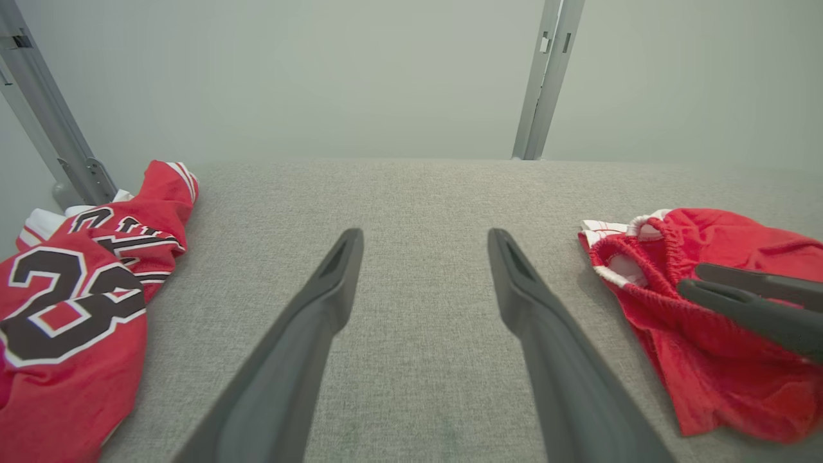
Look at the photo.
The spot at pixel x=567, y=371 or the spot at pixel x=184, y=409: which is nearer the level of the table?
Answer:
Of the spot at pixel x=567, y=371 and the spot at pixel x=184, y=409, the spot at pixel x=184, y=409 is lower.
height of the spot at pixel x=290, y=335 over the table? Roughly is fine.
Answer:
Measured up from the table, the spot at pixel x=290, y=335 is at 12 centimeters.
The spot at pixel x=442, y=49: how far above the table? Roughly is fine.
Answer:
Relative to the table, the height of the spot at pixel x=442, y=49 is 7 centimeters.
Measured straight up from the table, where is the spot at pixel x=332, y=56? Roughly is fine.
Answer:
Measured up from the table, the spot at pixel x=332, y=56 is at 6 centimeters.
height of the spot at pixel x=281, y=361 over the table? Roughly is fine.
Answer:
Relative to the table, the height of the spot at pixel x=281, y=361 is 12 centimeters.
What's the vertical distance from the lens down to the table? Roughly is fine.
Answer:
The lens's height over the table is 18 centimeters.
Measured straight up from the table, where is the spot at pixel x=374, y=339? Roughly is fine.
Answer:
Relative to the table, the height of the spot at pixel x=374, y=339 is 0 centimeters.
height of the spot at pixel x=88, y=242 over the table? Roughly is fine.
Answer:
The spot at pixel x=88, y=242 is 5 centimeters above the table.
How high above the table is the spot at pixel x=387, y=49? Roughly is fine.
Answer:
The spot at pixel x=387, y=49 is 7 centimeters above the table.
